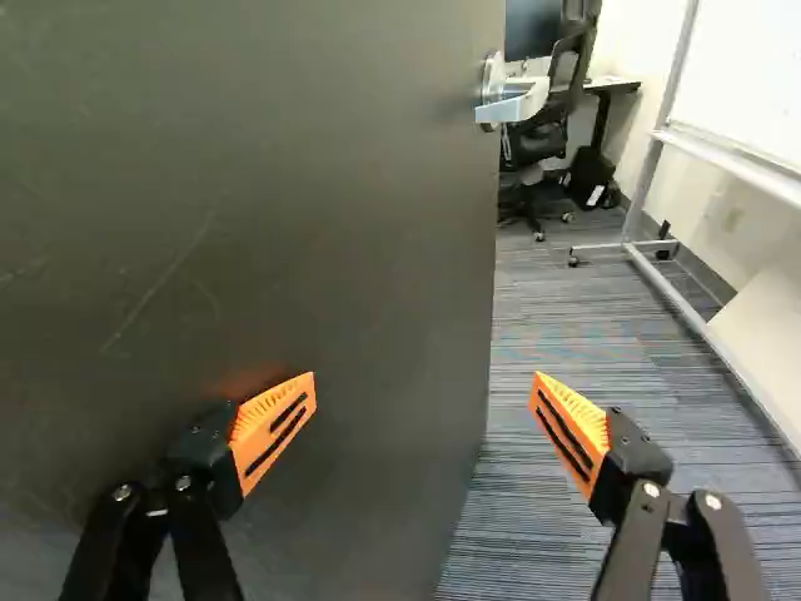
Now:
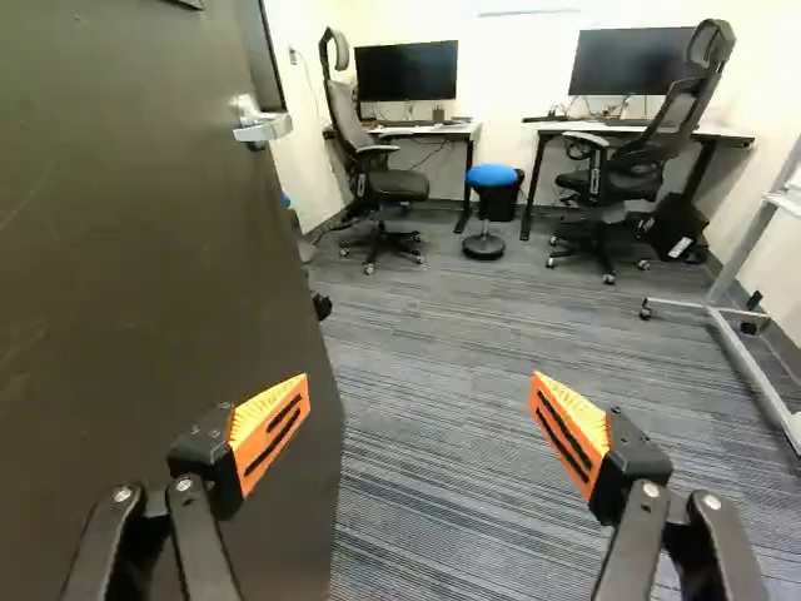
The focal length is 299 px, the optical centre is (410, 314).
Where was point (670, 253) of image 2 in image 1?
[588, 202]
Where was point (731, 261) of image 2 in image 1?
[636, 198]
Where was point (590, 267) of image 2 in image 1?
[520, 229]
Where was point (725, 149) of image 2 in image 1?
[618, 97]
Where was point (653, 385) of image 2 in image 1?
[589, 322]
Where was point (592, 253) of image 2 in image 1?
[520, 216]
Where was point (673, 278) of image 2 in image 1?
[594, 224]
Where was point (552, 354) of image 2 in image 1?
[500, 315]
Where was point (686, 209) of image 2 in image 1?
[598, 159]
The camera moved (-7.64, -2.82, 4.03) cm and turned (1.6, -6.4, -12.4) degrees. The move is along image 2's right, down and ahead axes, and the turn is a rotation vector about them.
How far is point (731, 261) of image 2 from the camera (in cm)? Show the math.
Same point in image 1: (636, 198)
Lens distortion: too large to triangulate
Estimated depth ~ 132.8 cm
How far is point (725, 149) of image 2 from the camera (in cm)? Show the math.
Same point in image 1: (618, 97)
Lens distortion: too large to triangulate
Estimated depth ~ 192.9 cm
